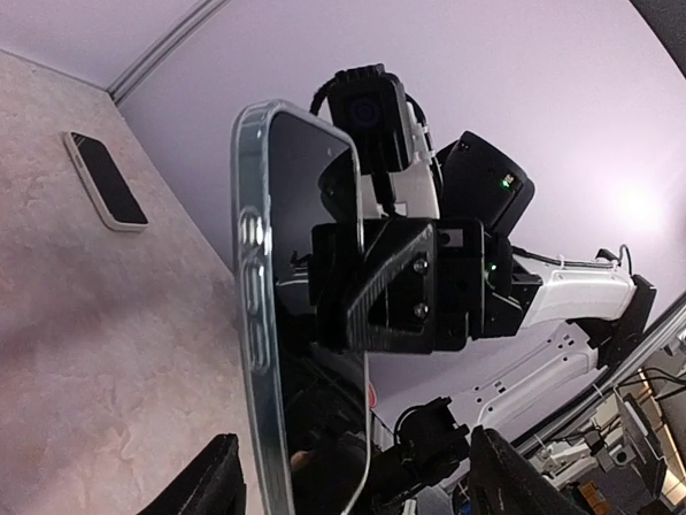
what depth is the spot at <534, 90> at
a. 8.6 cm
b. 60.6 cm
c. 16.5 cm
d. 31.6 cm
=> b
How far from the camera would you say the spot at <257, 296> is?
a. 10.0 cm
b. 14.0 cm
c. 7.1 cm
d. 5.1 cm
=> a
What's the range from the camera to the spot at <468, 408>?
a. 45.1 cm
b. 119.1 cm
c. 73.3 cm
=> a
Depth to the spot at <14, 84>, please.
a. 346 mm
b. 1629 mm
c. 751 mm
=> a
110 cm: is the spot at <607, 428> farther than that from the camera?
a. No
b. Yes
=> a
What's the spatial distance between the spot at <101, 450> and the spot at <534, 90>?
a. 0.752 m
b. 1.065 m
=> a
